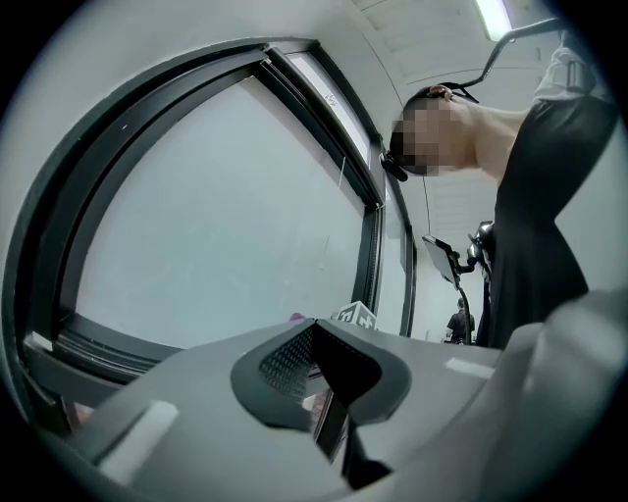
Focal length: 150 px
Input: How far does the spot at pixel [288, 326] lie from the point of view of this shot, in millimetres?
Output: 94 mm
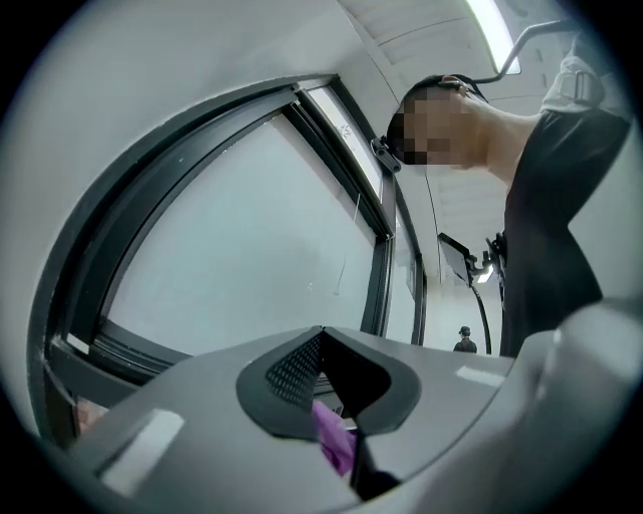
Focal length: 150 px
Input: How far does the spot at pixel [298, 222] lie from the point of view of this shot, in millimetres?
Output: 471 mm
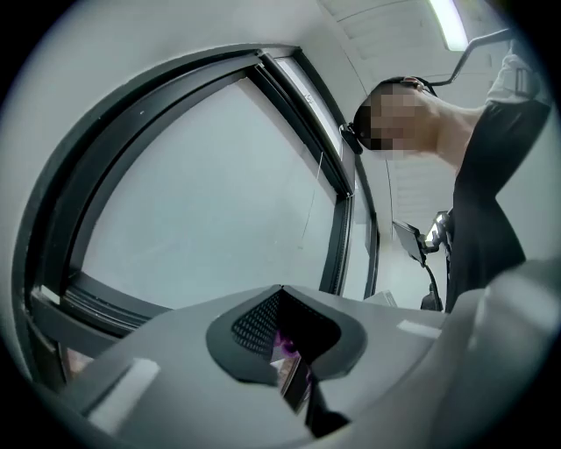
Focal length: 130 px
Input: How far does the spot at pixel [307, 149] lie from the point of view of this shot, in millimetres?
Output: 619 mm
